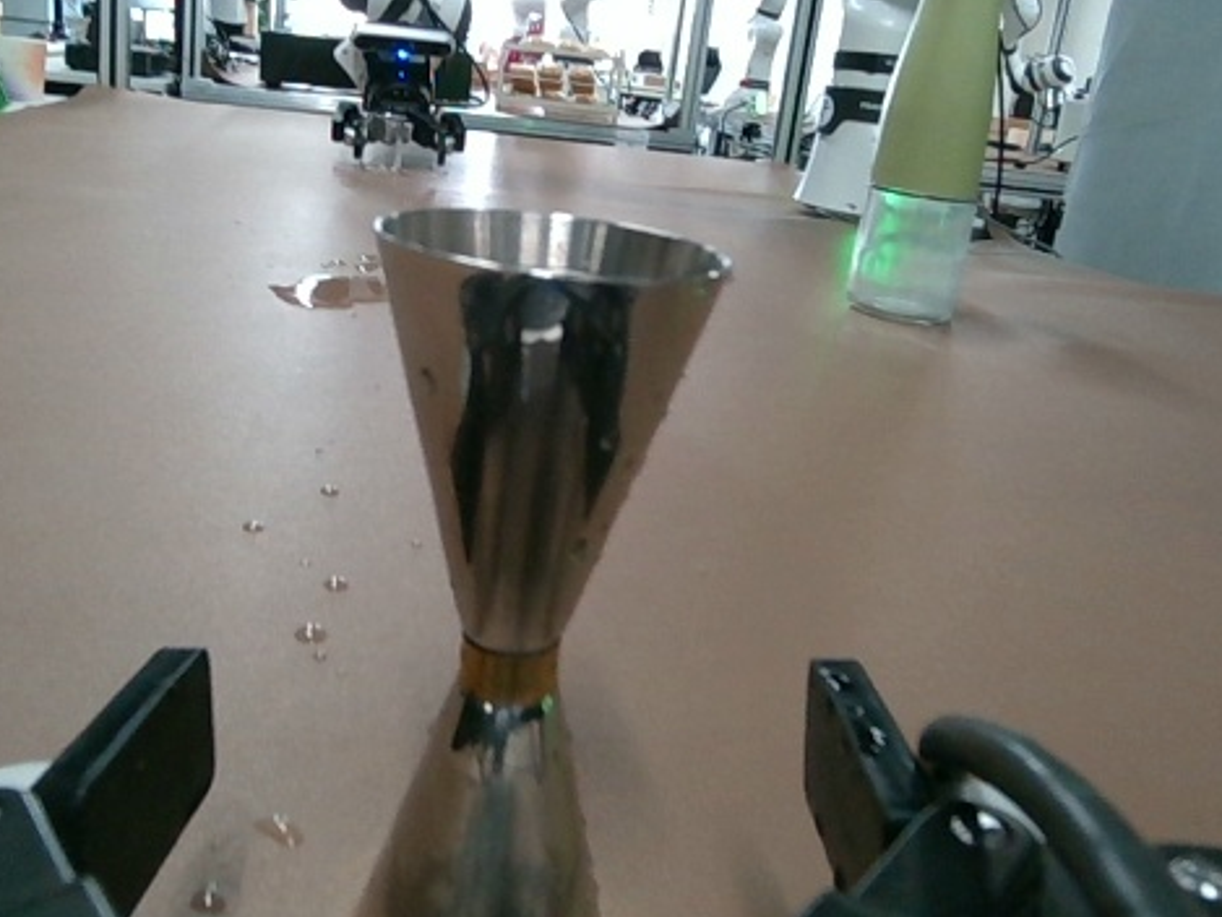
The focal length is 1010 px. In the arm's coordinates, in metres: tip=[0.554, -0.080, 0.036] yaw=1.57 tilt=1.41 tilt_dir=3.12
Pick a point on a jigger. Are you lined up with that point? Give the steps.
Jigger: at (543, 444)
Where the gripper would land if it went straight down: (509, 705)
Offset right in the image ≈ 0.001 m
Offset up in the image ≈ -0.021 m (measured parallel to the ground, though from here the point appears above the landing spot)
Image right, in the arm's axes = (cos(yaw), sin(yaw)) = (cos(1.57), sin(1.57)) = (0.001, 1.000)
Image up, in the arm's axes = (-sin(yaw), cos(yaw)) = (-1.000, 0.001)
Move = offset right · image right + offset up · image up = 0.001 · (0.001, 1.000) + (-0.021) · (-1.000, 0.001) = (0.021, 0.001) m
New position = tip + move = (0.554, -0.080) + (0.021, 0.001) = (0.575, -0.079) m
Distance to move = √(0.021² + 0.001²) = 0.021 m
Lined up (within 0.02 m)? 0.021 ≥ 0.02, so no
